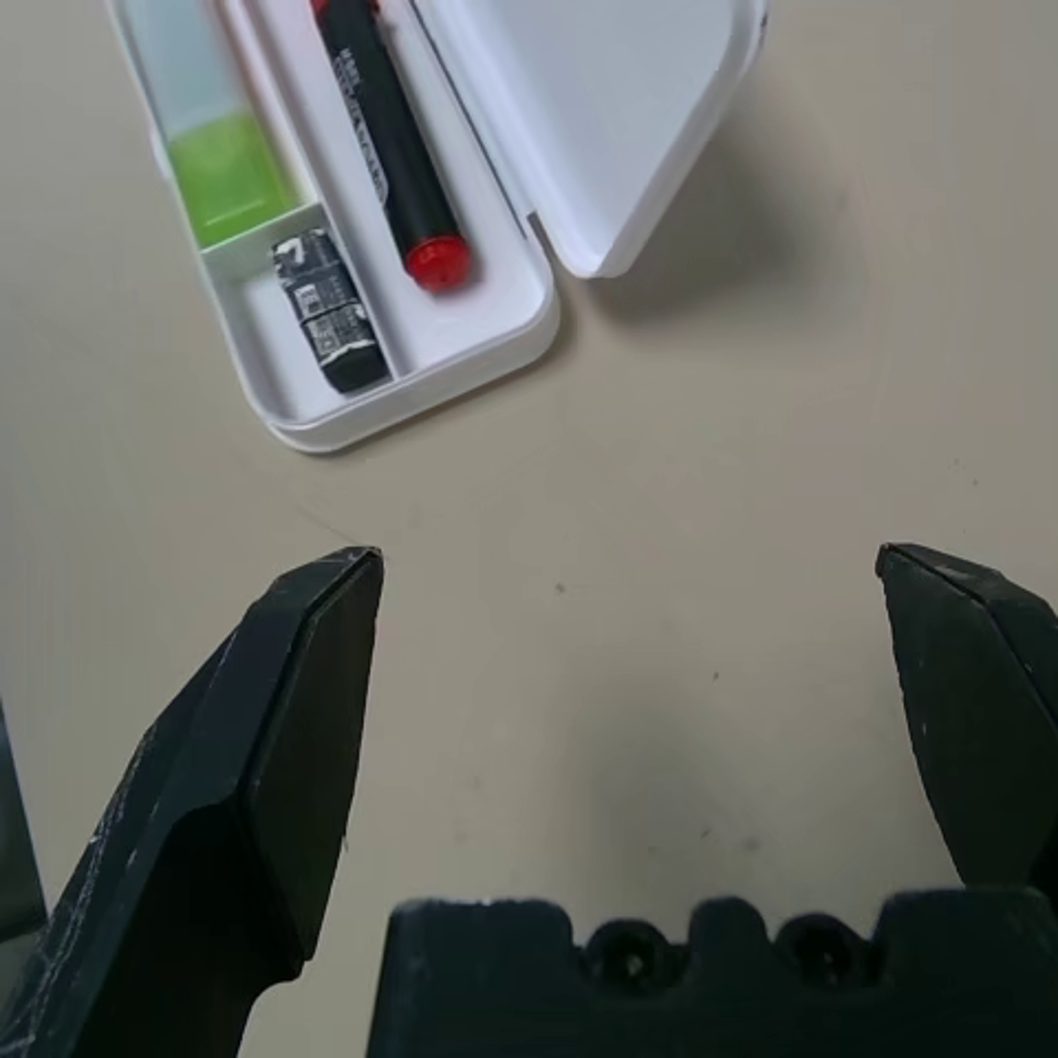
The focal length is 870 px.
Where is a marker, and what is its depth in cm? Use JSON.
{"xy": [424, 221], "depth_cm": 23.2}
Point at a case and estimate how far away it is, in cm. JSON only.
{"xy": [565, 111], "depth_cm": 21.9}
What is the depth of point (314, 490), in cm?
23.0
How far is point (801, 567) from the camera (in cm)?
21.3
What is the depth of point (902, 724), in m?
0.20
